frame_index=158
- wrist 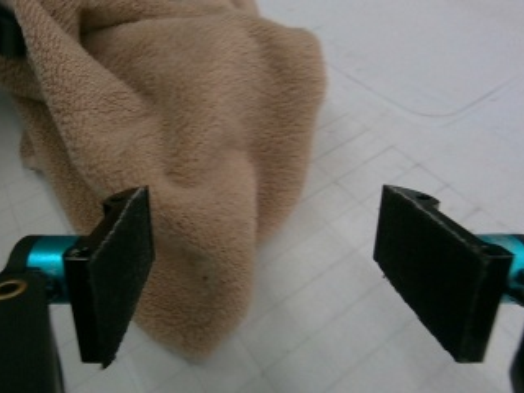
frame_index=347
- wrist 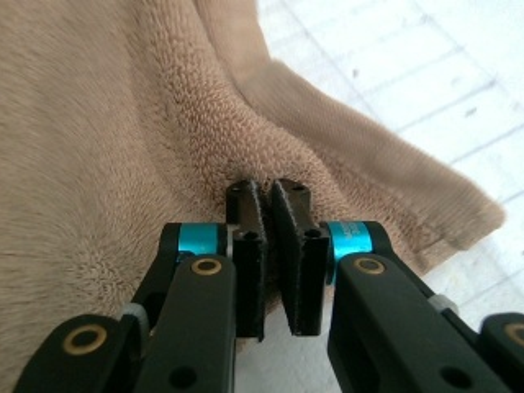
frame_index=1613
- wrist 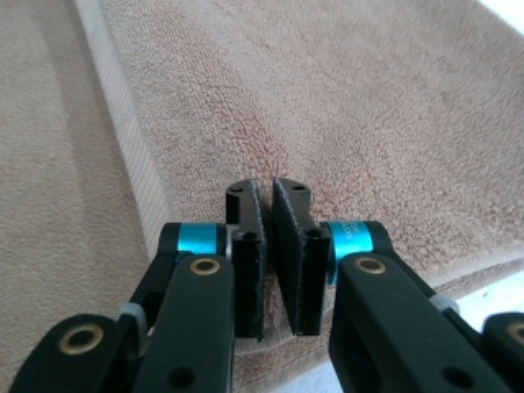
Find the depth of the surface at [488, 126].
8.0 in
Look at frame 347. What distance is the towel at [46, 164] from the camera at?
4.3 in
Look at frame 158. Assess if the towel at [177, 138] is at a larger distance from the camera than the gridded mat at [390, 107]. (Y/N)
N
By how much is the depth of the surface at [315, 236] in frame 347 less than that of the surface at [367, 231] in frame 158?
4.2 in
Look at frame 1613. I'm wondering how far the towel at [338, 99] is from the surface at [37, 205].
7.0 in
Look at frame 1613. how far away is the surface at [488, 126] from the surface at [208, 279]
7.8 in
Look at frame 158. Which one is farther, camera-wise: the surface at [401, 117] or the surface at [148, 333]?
The surface at [401, 117]
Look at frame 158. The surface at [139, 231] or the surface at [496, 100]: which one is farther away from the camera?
The surface at [496, 100]
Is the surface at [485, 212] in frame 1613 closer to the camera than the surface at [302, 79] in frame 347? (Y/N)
N
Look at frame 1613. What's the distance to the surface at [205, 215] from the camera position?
6.0 in
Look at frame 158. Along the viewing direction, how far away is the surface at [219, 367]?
5.8 in
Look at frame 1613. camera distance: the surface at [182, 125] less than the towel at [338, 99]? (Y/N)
Y
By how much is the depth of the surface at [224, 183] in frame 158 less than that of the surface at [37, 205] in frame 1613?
1.5 in
